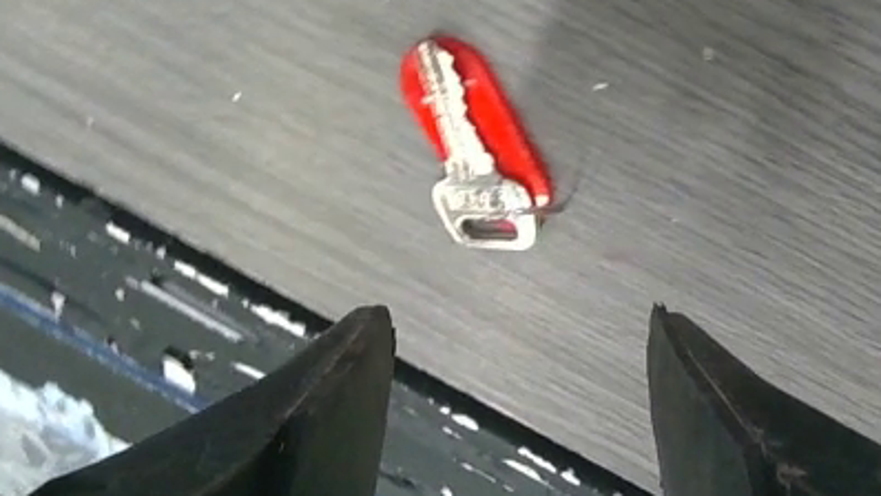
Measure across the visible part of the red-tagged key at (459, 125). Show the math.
True span ≈ 5.3 cm
Edge pixels: (419, 43), (521, 249)
Apparent span = √((521 − 419)² + (249 − 43)²) = 230 px
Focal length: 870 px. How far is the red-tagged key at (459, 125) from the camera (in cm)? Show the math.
Distance = focal length × true span / apparent span = 870 × 5.3 / 230 = 20.0 cm
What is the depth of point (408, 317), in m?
0.24
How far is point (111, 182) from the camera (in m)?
0.25
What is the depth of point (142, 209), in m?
0.25
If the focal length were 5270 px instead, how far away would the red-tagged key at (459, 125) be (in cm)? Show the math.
Distance = focal length × true span / apparent span = 5270 × 5.3 / 230 = 121.4 cm
